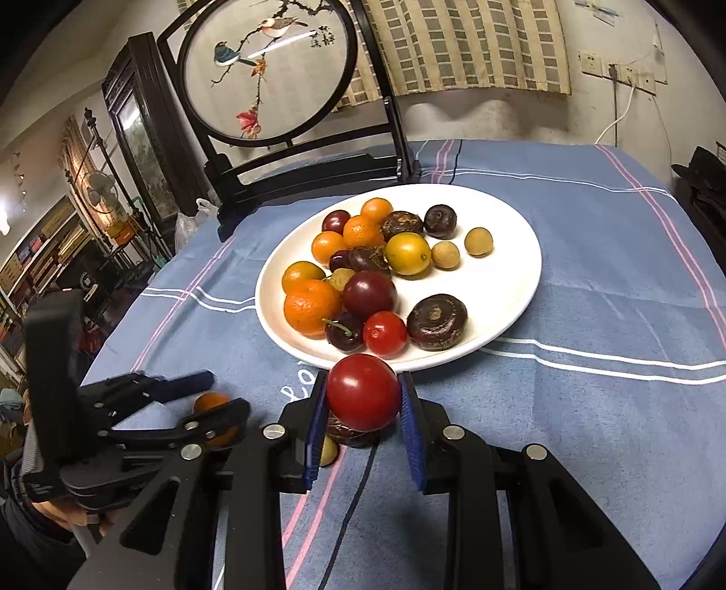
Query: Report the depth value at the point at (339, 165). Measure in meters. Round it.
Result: 0.38 m or so.
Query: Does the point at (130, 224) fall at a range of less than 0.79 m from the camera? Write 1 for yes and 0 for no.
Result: 0
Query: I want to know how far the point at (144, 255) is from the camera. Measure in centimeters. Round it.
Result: The point at (144, 255) sits about 232 cm away.
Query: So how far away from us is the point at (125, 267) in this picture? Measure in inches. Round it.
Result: I'd say 97 in.
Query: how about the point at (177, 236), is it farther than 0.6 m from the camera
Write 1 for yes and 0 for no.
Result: 1
